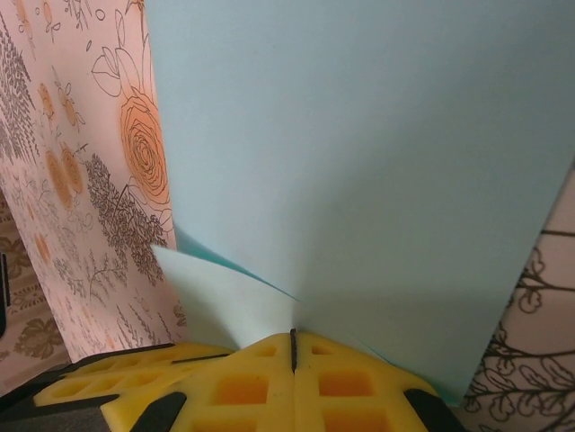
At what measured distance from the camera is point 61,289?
0.374 m

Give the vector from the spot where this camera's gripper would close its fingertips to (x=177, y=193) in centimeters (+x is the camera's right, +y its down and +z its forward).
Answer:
(-3.9, -4.3, 2.3)

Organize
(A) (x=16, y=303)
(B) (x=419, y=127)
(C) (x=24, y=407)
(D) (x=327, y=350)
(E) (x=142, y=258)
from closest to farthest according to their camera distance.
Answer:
(B) (x=419, y=127), (D) (x=327, y=350), (C) (x=24, y=407), (E) (x=142, y=258), (A) (x=16, y=303)

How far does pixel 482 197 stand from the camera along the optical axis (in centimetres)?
5.1

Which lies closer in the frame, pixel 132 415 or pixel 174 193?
pixel 132 415

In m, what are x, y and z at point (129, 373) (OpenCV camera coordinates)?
(-0.053, 0.052, 0.115)

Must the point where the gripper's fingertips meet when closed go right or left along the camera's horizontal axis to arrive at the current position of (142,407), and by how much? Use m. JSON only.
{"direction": "left", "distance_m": 0.042}

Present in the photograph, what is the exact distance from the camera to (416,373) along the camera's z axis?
6.9 centimetres

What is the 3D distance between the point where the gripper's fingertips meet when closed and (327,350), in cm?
1.7

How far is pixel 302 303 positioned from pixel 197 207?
0.154ft

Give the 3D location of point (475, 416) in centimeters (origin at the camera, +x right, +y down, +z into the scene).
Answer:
(3.4, 3.6, 6.3)

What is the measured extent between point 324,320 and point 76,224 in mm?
213

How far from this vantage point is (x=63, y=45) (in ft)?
0.494

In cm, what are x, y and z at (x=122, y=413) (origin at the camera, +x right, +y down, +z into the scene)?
(-4.5, 5.3, 9.3)

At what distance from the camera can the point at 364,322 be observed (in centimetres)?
7.6

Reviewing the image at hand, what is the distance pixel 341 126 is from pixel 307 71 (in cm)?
1.3

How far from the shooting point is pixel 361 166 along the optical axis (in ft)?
0.210

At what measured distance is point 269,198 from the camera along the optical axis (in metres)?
0.086

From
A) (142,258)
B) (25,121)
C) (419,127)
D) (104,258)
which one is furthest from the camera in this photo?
(25,121)

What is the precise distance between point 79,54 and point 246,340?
0.428 ft

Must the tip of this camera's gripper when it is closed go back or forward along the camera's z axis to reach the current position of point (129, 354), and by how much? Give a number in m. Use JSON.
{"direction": "forward", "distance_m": 0.044}

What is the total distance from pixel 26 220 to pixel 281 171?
44.9cm

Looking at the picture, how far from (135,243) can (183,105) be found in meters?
0.088

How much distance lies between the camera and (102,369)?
13.0cm

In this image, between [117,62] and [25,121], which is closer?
[117,62]

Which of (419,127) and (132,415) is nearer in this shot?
(419,127)

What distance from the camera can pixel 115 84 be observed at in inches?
4.95
